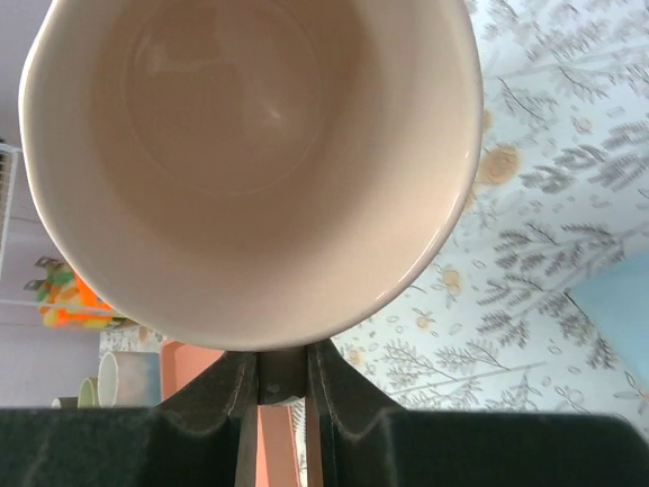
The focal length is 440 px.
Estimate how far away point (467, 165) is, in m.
0.094
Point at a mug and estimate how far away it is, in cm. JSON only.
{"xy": [250, 168], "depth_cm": 14.0}
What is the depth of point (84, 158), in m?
0.099
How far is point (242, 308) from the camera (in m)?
0.109
